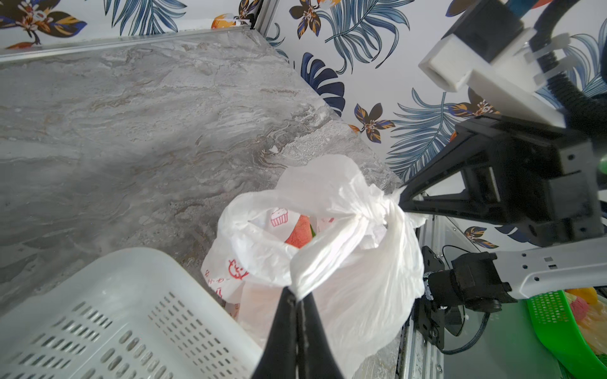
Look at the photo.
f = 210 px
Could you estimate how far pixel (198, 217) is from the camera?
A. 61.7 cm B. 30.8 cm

B. 30.8 cm

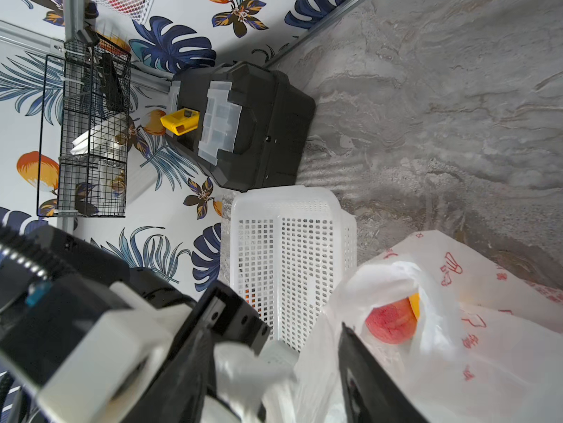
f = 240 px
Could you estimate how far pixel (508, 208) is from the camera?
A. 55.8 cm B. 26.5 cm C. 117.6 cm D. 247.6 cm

B. 26.5 cm

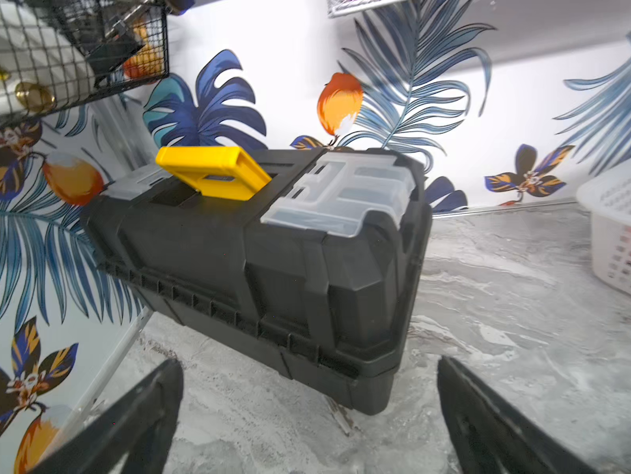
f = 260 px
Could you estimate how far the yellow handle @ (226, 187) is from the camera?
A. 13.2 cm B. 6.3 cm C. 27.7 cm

C. 27.7 cm

